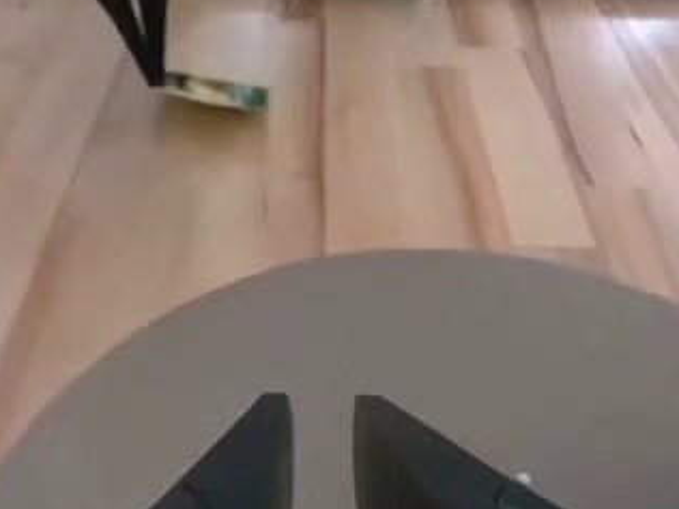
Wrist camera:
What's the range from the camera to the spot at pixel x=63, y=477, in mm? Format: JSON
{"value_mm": 243}
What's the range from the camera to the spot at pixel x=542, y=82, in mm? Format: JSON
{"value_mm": 481}
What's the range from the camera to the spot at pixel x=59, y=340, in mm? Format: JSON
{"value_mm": 290}
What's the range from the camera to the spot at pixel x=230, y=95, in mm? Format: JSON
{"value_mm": 432}
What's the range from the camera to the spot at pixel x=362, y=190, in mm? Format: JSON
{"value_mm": 383}
